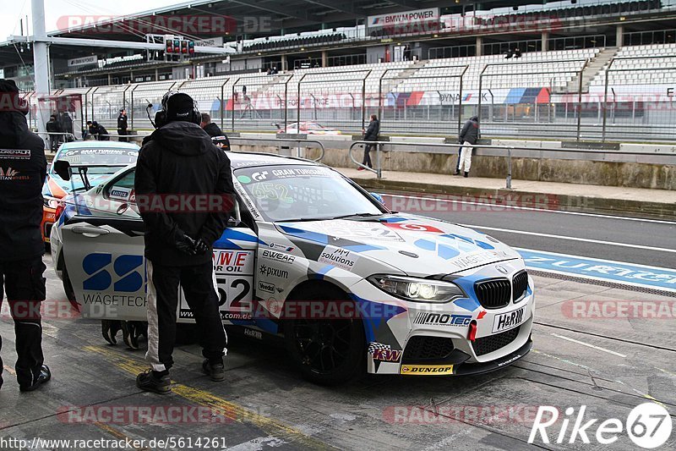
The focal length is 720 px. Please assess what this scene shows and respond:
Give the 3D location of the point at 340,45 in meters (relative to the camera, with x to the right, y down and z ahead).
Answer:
(0.26, -15.64, 62.41)

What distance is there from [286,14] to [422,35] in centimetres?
1430

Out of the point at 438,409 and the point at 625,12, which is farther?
the point at 625,12

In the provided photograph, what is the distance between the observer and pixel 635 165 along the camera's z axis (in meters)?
16.9

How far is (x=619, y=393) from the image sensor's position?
4828 millimetres

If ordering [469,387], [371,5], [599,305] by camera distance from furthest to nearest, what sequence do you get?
[371,5] > [599,305] > [469,387]

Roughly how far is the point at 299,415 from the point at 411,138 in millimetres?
20321

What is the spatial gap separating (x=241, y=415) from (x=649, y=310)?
4447 mm

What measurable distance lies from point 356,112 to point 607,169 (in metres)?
9.99

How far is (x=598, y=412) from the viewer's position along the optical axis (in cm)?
451

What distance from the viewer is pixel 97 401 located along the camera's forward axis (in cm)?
461

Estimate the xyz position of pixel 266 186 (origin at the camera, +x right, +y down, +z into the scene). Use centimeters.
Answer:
(-57, -31, 573)

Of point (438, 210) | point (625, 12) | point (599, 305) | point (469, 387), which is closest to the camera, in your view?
point (469, 387)

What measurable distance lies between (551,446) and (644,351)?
2.12 meters

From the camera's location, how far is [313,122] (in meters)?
26.6

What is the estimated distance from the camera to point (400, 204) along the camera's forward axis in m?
15.8

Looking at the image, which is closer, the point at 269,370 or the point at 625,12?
the point at 269,370

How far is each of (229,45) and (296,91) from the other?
160ft

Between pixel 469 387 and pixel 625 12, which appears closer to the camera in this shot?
pixel 469 387

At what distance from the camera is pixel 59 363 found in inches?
211

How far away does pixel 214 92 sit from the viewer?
92.8ft

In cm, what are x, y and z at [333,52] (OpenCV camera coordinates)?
(-42, -1572, 6519)

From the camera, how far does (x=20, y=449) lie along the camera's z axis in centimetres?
390
